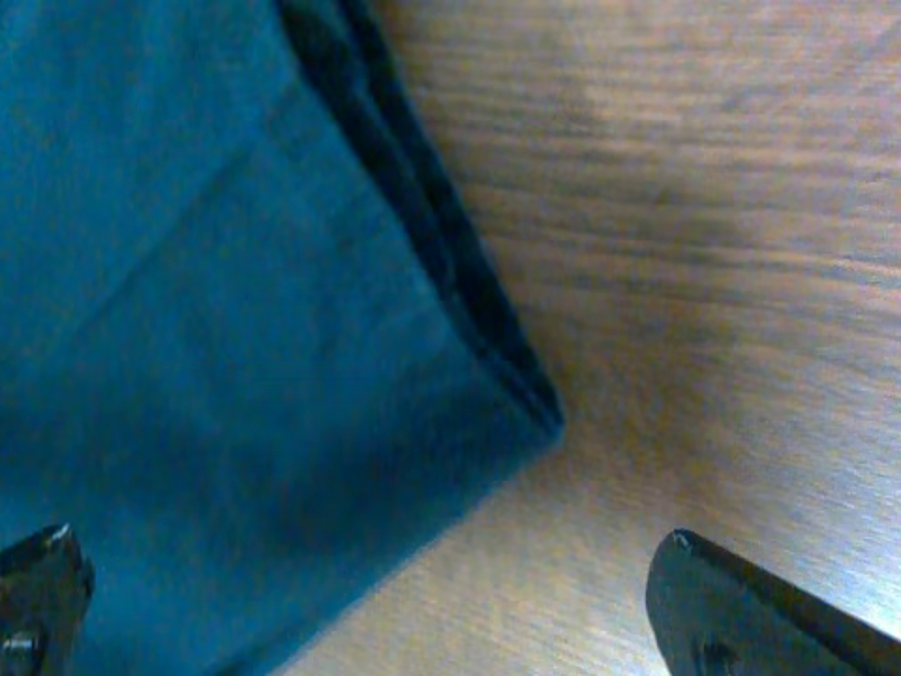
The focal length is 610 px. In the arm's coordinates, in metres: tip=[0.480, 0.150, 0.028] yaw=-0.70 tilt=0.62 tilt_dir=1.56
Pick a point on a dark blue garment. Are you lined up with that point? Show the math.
Dark blue garment: at (145, 329)
Going straight down, the gripper lands at: (433, 512)
Offset right in the picture ≈ -0.074 m
Offset up in the picture ≈ 0.038 m
Picture right, in the arm's axes = (cos(yaw), sin(yaw)) = (cos(-0.70), sin(-0.70)) = (0.765, -0.644)
Picture up, in the arm's axes = (-sin(yaw), cos(yaw)) = (0.644, 0.765)
Move = offset right · picture right + offset up · picture up = -0.074 · (0.765, -0.644) + 0.038 · (0.644, 0.765) = (-0.032, 0.077) m
New position = tip + move = (0.480, 0.150) + (-0.032, 0.077) = (0.448, 0.227) m
Distance to move = √((-0.032)² + 0.077²) = 0.083 m
Lined up (within 0.02 m)? 0.083 ≥ 0.02, so no
